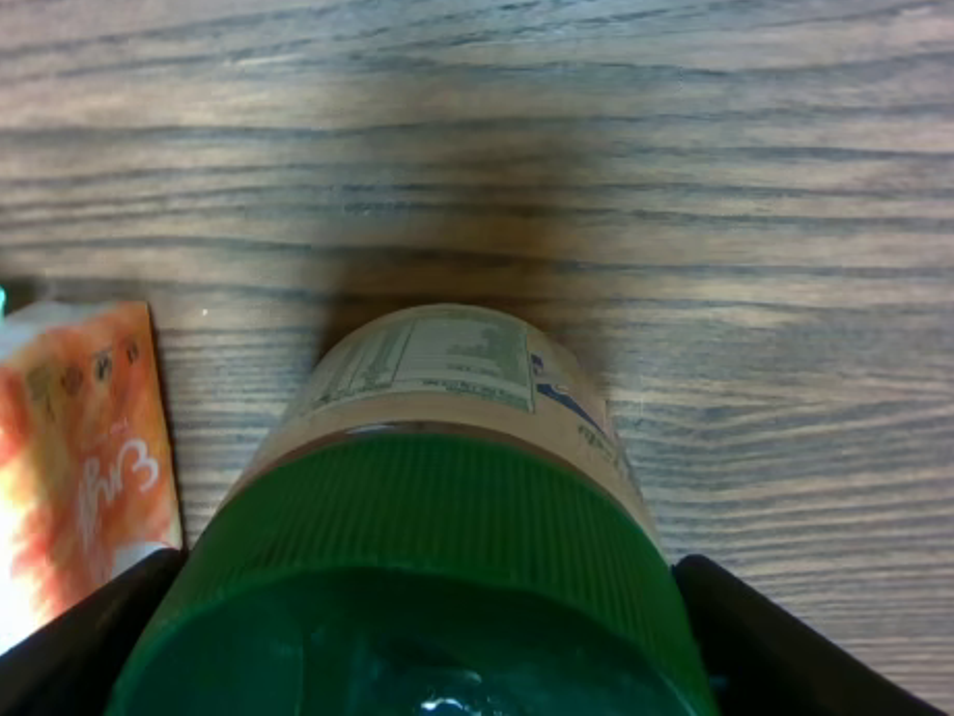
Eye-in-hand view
**Question:** Toward the green lid at column 428, row 505: must the small orange packet at column 9, row 447 shift left or right in the frame?
A. left
B. right
**Answer:** B

**Question:** Versus the green-lidded jar at column 428, row 569, is the small orange packet at column 9, row 447 further right or further left in the image?
A. right
B. left
**Answer:** B

**Question:** Using the green-lidded jar at column 428, row 569 as the baseline, is the small orange packet at column 9, row 447 farther from the camera or closer to it?
A. closer
B. farther
**Answer:** B

